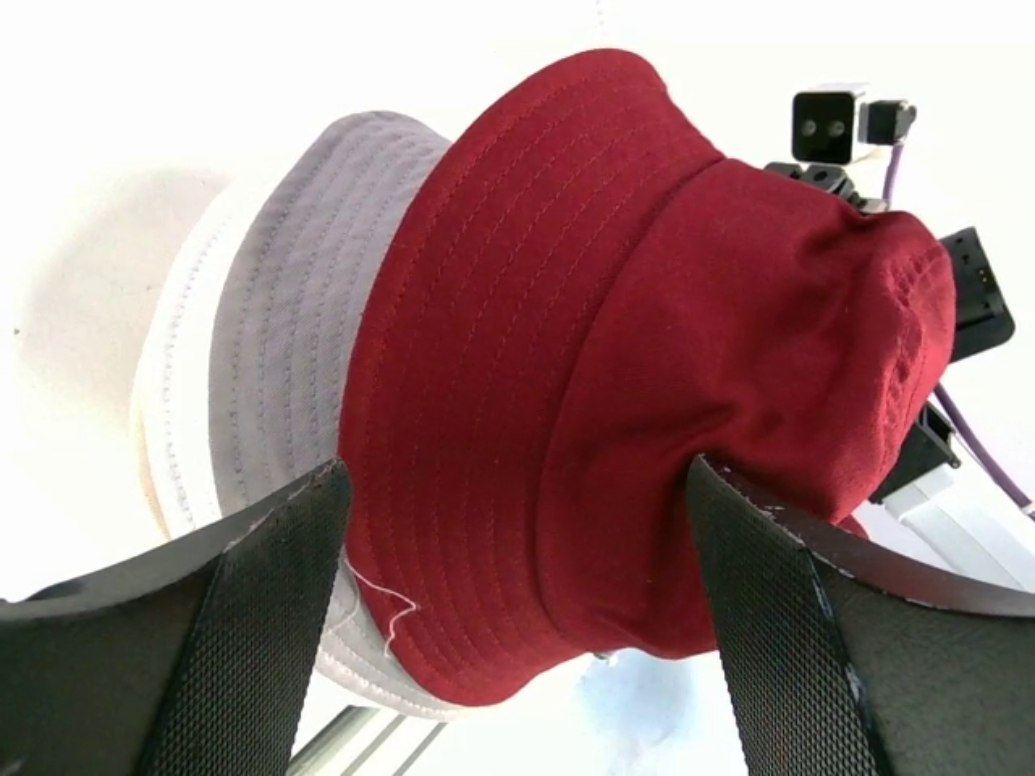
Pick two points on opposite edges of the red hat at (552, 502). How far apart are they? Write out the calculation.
Actual span ≈ 18.8 cm
Edges: (440, 696), (749, 166)
Span in pixels = sqrt((749 - 440)^2 + (696 - 166)^2) = 613 px
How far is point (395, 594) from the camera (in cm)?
18.4
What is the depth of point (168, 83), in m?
0.294
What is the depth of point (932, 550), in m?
0.429
